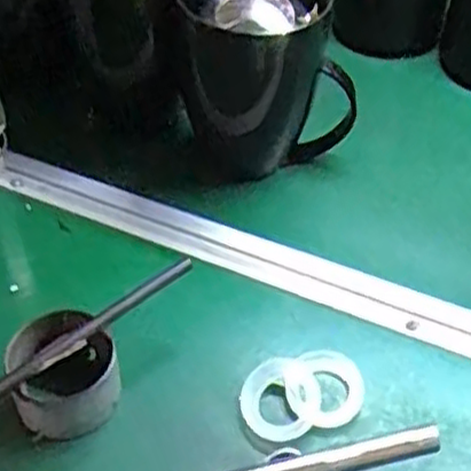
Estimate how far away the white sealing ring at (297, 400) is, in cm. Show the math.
Edge pixels: (279, 357), (279, 442)
Real size ≈ 6.2 cm
Size in pixels = 442 - 357 = 85 px
Focal length ≈ 800 px
Distance from the camera = focal length × real size / size in pixels = 800 × 6.2 / 85 = 58.4 cm
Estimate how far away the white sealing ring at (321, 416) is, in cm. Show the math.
Edge pixels: (325, 349), (325, 429)
Real size ≈ 6.0 cm
Size in pixels = 429 - 349 = 80 px
Distance from the camera = focal length × real size / size in pixels = 800 × 6.0 / 80 = 60.0 cm
